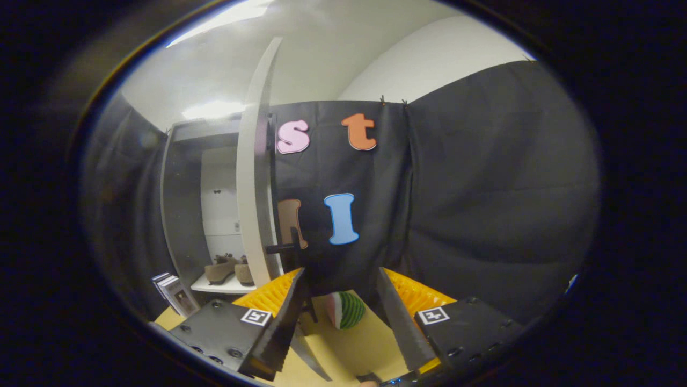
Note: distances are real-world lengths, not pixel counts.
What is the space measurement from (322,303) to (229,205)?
2.243 feet

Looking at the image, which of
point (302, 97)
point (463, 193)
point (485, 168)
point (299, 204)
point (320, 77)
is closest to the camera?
point (485, 168)

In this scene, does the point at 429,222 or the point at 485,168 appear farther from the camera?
the point at 429,222

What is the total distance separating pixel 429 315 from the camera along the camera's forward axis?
6.3 centimetres

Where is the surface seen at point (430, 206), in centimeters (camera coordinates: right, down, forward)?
(38.4, 3.3, 76.3)

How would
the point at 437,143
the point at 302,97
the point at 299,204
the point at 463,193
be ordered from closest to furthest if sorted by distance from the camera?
the point at 463,193 < the point at 437,143 < the point at 299,204 < the point at 302,97

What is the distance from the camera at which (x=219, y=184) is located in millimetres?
601

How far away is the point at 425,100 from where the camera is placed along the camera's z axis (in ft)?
2.403

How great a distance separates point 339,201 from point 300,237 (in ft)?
0.969

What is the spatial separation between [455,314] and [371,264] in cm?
89.6

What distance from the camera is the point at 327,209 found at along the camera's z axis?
867mm

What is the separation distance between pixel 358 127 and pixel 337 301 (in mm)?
960

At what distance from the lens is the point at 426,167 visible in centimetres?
78.4

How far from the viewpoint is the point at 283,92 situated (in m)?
1.501

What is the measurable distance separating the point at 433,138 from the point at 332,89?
1.562 meters

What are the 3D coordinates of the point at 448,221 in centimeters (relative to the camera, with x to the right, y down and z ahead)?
(43.2, 10.4, 66.2)

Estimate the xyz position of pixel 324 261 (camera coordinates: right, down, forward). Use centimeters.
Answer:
(-12.6, 37.1, 88.0)

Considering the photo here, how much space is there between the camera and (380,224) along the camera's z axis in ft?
2.857

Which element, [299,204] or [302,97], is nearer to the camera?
[299,204]

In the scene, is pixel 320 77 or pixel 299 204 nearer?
pixel 299 204

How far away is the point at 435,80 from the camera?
662 millimetres

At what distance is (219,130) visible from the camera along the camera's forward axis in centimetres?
34.1

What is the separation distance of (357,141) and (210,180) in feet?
2.430
